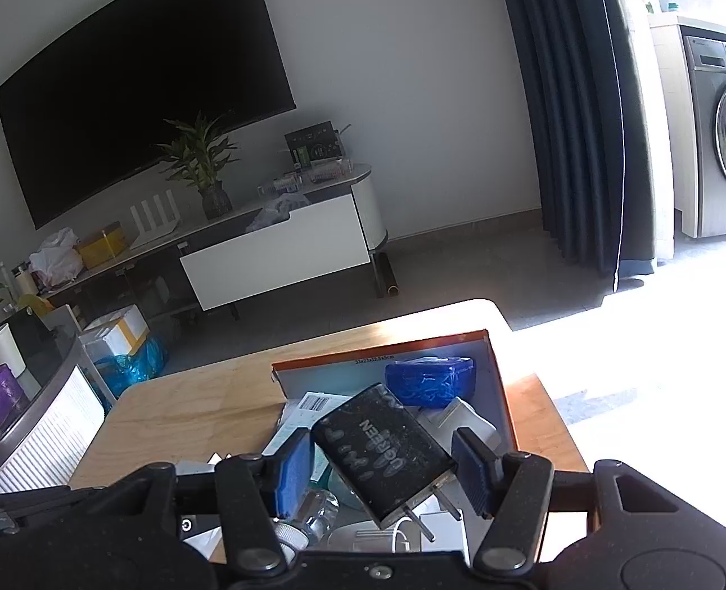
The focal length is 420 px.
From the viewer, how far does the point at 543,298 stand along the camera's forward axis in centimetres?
120.9

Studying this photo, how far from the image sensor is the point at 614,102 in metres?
0.89

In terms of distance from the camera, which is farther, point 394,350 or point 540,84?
point 540,84

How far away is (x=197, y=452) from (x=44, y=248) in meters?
1.55

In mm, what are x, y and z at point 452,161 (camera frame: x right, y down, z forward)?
(352, -537, 1596)

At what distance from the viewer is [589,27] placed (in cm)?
84.9

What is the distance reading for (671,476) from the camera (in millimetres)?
571

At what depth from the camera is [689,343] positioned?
84.1 centimetres

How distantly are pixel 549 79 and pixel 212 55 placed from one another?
1188 mm

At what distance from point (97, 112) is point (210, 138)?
599 millimetres

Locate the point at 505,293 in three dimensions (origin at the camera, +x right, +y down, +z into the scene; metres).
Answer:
(0.452, -0.011, 1.290)

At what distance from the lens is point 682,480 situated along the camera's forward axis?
1.819ft

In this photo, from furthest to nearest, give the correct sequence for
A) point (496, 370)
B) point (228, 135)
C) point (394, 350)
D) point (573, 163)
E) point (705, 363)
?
1. point (228, 135)
2. point (573, 163)
3. point (705, 363)
4. point (394, 350)
5. point (496, 370)

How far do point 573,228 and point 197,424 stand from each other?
1294 mm

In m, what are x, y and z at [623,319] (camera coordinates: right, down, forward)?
(0.720, 0.053, 1.002)

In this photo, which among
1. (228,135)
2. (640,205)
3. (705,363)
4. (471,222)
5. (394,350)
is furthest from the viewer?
(471,222)

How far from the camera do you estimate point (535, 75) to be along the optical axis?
125.5 centimetres

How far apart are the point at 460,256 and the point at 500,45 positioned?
87.5 centimetres

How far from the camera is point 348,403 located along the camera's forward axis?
5.61 inches

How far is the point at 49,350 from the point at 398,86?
4.660ft

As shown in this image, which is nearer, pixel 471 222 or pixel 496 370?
pixel 496 370

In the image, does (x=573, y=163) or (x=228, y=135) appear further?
(x=228, y=135)

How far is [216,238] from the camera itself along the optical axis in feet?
4.53
